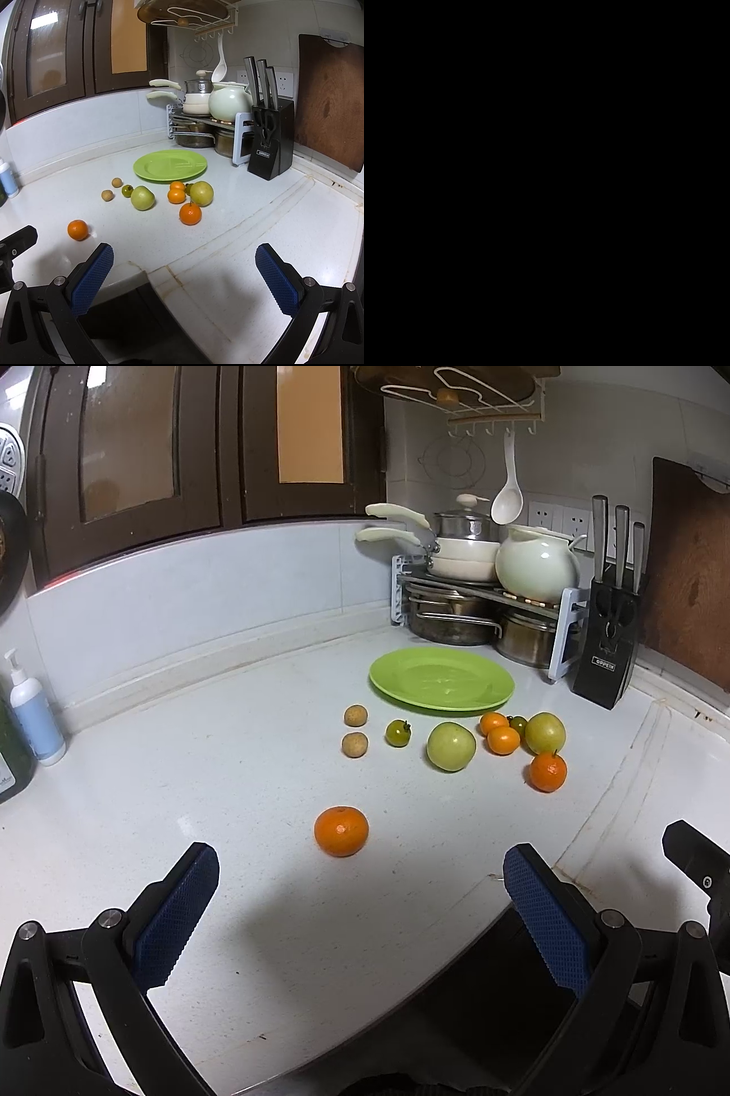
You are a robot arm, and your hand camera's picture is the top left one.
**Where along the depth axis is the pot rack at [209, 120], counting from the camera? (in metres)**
Approximately 0.55m

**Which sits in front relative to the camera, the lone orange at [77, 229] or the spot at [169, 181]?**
The lone orange at [77, 229]

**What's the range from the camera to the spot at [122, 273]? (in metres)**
Approximately 0.22m

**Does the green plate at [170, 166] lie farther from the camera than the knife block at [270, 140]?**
Yep

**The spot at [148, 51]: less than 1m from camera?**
Yep

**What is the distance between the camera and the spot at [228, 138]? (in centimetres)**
Approximately 56cm

